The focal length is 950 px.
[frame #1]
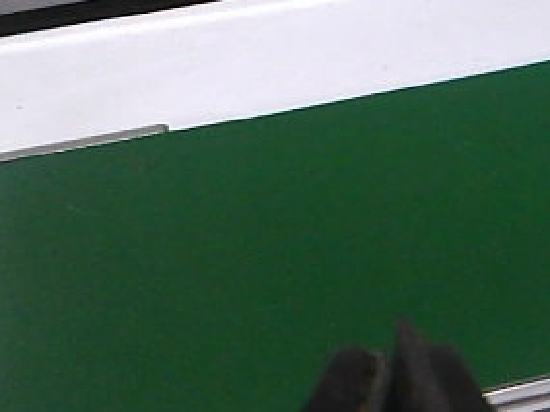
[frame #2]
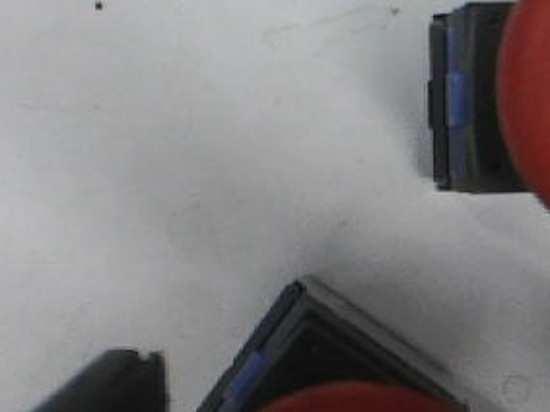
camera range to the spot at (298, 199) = 17 cm
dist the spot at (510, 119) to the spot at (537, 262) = 8 cm
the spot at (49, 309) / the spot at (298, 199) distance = 5 cm
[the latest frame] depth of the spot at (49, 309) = 18 cm
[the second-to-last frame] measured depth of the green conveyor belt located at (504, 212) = 36 cm
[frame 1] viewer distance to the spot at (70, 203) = 39 cm
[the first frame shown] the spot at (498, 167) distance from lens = 38 cm
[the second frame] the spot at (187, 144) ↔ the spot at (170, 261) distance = 2 cm
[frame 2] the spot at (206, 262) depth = 18 cm
